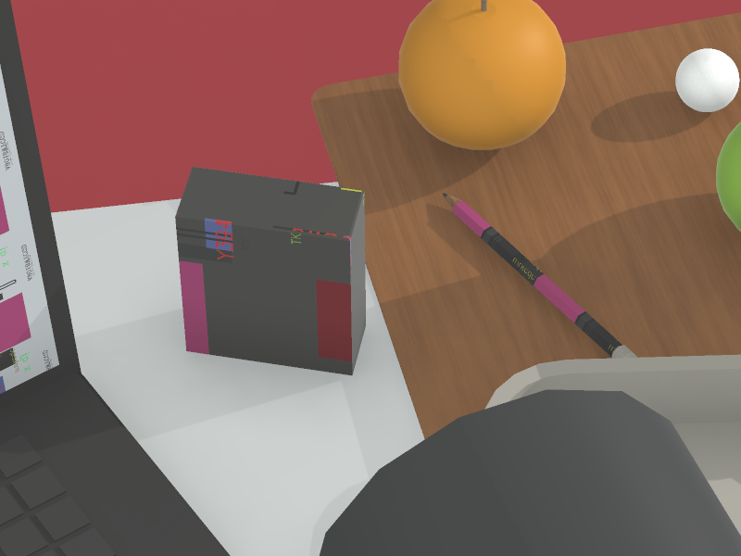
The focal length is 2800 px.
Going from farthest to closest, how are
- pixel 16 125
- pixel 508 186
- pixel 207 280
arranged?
pixel 508 186 → pixel 207 280 → pixel 16 125

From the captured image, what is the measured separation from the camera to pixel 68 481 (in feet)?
3.626

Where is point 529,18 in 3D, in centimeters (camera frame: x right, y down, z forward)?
(6.9, -11.2, 121.0)

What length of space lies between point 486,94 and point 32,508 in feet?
0.882

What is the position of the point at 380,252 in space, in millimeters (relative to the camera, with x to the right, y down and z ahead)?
(4, -11, 1204)

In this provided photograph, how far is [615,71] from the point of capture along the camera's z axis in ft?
4.198

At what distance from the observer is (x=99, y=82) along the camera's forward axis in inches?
64.05

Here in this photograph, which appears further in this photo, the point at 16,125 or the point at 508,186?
the point at 508,186

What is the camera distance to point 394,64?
1.650 meters

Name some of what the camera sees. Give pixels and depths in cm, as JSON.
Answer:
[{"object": "pencil", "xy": [538, 279], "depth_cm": 118.2}]

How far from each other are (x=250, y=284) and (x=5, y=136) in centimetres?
12.9

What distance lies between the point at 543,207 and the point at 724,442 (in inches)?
5.96

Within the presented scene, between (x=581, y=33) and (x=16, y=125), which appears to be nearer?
(x=16, y=125)

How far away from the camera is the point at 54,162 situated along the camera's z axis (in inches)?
65.69

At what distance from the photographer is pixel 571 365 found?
3.646ft

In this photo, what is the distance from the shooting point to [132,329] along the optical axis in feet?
3.858

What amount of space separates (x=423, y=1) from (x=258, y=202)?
0.528m

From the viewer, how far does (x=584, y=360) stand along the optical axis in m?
1.113
